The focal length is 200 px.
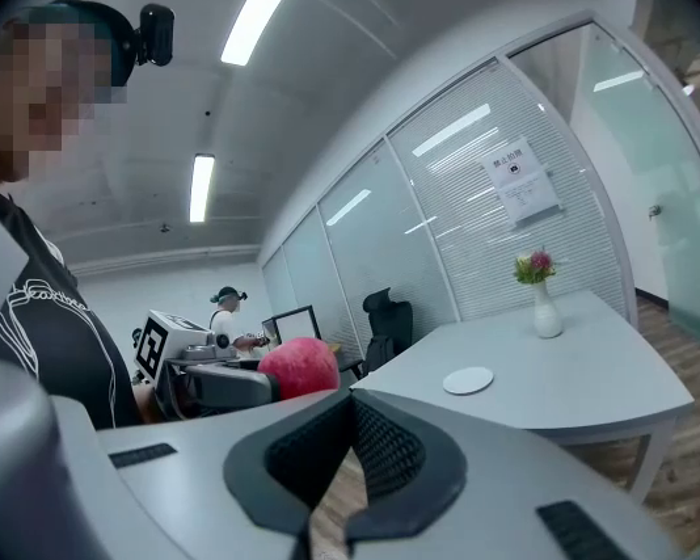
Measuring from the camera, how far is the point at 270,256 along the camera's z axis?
3460mm

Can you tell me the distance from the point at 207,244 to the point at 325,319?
9.264ft

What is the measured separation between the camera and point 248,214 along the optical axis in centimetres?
376.4

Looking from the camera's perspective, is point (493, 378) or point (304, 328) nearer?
point (493, 378)

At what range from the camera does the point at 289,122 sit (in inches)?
91.76

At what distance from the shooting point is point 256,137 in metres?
2.366

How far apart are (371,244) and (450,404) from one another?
153.4 cm

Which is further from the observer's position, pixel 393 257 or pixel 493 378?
pixel 393 257

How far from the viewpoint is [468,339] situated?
2.841 ft

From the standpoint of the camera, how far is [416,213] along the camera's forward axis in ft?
4.786

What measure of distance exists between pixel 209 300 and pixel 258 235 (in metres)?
1.583

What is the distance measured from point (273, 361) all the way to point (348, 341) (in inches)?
86.30

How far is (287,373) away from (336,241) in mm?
2093

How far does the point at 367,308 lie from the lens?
5.618 feet

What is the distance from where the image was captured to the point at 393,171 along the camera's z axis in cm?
154.6

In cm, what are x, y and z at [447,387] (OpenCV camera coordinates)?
(29.6, 32.4, 51.1)

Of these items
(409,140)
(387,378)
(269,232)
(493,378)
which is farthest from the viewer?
(269,232)

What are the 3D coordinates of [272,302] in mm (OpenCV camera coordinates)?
(-1553, 430, 3791)

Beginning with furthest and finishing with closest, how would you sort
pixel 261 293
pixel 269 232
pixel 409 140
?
pixel 261 293 > pixel 269 232 > pixel 409 140

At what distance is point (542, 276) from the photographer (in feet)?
1.666

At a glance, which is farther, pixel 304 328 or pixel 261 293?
pixel 261 293

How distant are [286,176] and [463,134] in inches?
98.56

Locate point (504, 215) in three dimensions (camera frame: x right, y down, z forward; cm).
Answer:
(94.6, -41.5, 101.5)
